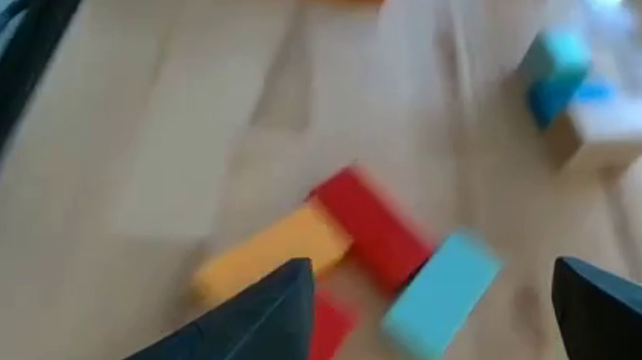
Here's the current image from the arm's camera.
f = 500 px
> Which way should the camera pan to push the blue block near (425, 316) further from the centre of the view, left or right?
Left.
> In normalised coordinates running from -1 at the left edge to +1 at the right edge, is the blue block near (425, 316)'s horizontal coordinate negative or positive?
Positive.
